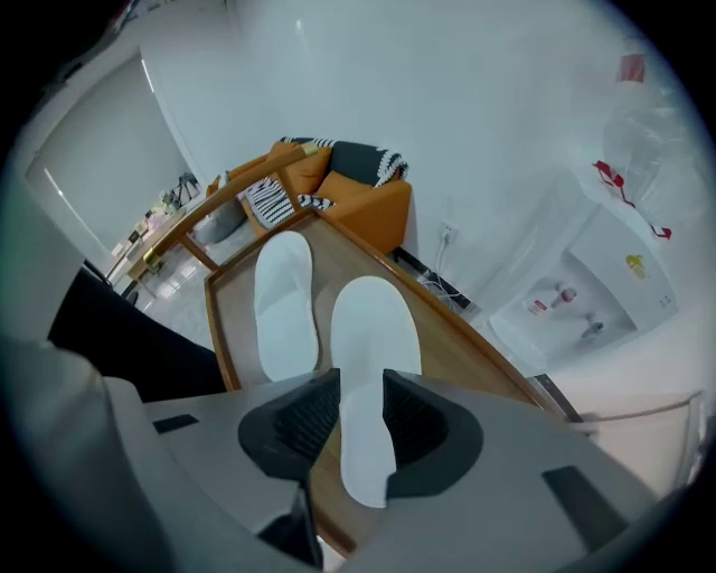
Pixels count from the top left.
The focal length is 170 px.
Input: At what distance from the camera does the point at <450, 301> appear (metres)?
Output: It's roughly 0.881m from the lens.
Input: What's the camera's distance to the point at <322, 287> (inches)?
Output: 10.0in or so.
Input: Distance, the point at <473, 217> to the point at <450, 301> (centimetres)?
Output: I get 48.4cm.
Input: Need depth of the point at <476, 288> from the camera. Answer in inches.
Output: It's about 28.4in away.
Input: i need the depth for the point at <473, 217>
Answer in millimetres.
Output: Around 549mm.
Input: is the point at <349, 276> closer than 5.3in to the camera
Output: no
